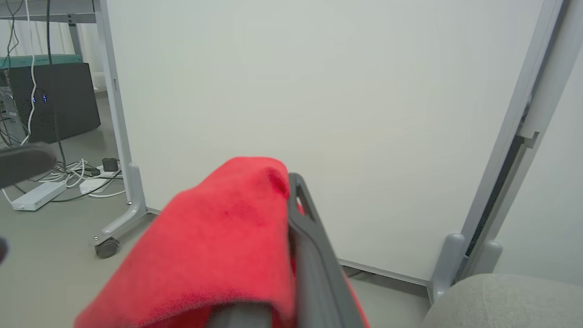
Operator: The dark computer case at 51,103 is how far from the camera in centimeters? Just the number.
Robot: 152.7
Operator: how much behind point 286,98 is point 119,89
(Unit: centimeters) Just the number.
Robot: 13.8
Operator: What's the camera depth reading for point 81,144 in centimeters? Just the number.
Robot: 164.6
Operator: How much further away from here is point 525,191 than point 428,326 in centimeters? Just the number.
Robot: 13.3
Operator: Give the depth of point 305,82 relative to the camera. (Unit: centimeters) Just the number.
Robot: 59.1
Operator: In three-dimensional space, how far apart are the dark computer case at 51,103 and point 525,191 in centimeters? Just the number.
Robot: 222.8
